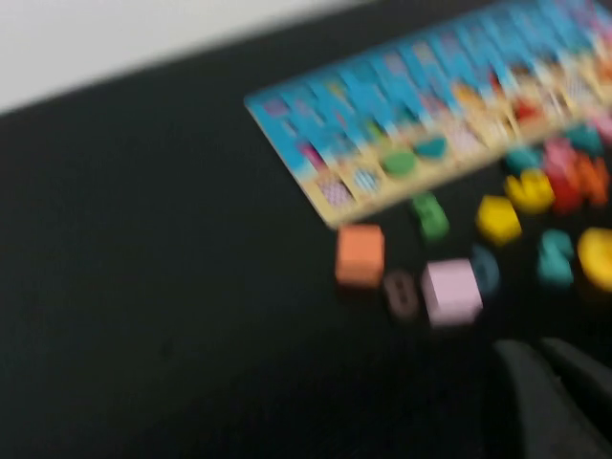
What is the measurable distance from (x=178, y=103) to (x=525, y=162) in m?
0.362

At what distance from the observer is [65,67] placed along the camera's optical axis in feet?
1.975

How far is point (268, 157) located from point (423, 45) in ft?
0.802

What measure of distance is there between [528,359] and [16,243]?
1.697ft

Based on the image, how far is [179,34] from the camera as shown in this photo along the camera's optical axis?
0.653 m

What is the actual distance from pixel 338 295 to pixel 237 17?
36.9cm

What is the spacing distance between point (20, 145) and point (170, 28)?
0.201 metres

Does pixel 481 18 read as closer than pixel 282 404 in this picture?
No

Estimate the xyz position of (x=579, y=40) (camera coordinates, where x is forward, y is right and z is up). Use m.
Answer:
(0.694, 0.321, 0.230)

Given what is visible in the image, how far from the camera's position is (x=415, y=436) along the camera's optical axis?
43.0cm

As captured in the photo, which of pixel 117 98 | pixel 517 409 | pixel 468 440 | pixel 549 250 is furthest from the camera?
pixel 117 98

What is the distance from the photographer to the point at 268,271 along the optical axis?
510 mm

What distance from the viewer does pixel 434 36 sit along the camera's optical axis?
69.0 cm

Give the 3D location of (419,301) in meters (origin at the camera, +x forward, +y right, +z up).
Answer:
(0.489, 0.093, -0.057)

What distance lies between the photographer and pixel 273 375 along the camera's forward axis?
45.5 cm

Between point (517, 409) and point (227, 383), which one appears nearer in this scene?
point (517, 409)

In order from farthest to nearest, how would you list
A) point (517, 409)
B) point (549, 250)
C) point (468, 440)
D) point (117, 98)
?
point (117, 98) → point (549, 250) → point (468, 440) → point (517, 409)

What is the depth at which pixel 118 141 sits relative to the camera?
59.3 cm

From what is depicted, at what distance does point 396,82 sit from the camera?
25.45 inches

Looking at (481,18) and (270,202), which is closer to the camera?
(270,202)

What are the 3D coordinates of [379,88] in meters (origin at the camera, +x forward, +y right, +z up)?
(0.641, 0.078, 0.161)

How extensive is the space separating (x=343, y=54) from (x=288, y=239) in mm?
266

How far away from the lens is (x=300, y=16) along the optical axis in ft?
2.336
